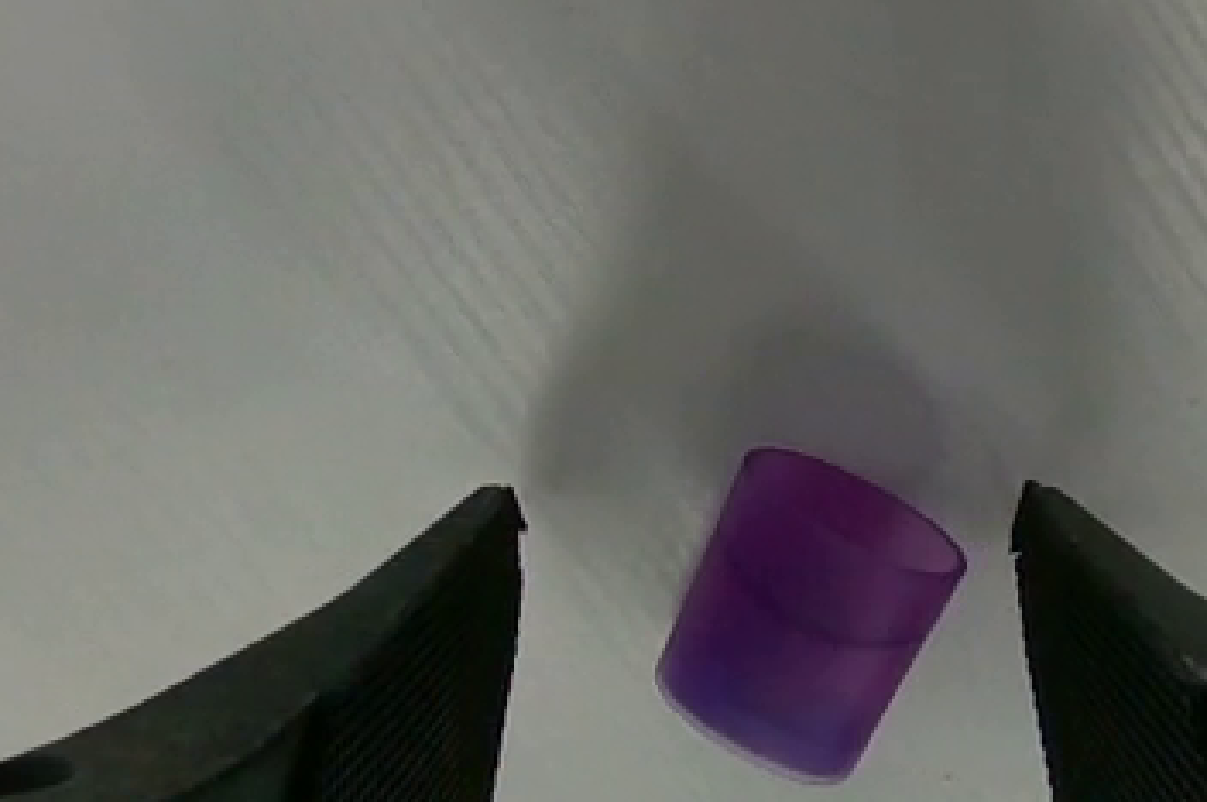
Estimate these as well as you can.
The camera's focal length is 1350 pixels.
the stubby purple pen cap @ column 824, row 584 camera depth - 5.7 in
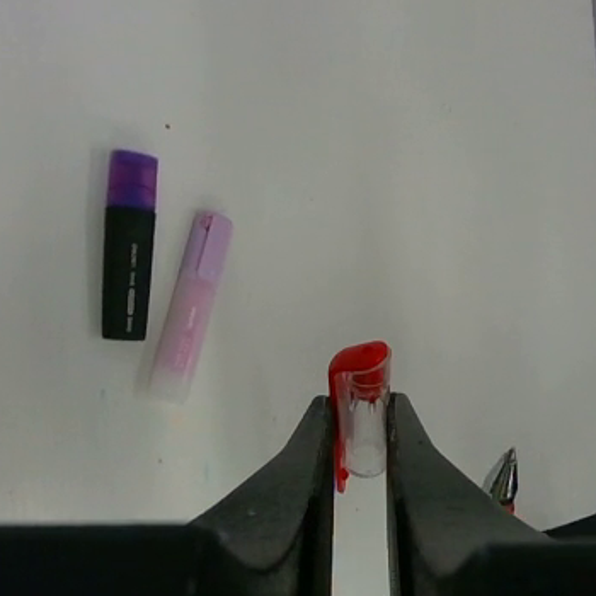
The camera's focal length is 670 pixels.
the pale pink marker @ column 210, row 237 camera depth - 15.6 in
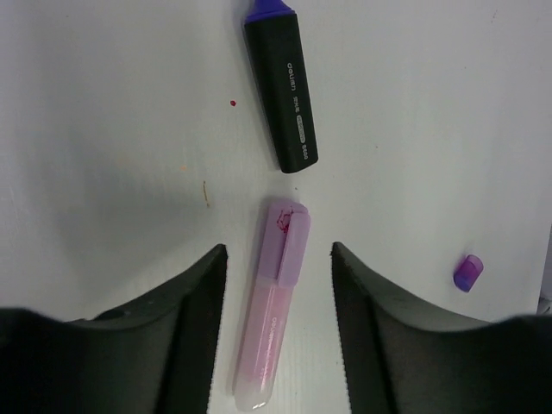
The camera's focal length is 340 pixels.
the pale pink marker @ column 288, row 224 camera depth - 6.9 in
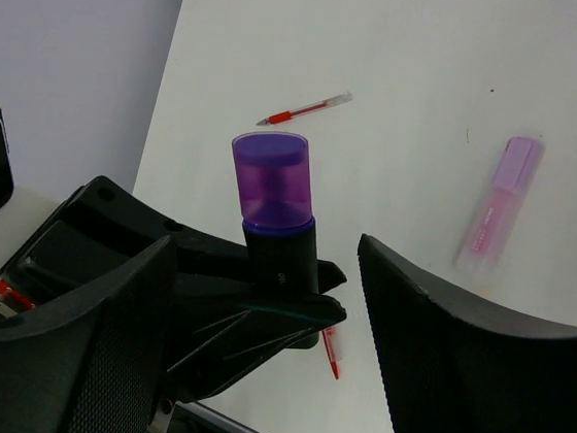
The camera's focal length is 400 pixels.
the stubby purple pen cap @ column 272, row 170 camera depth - 5.2 in
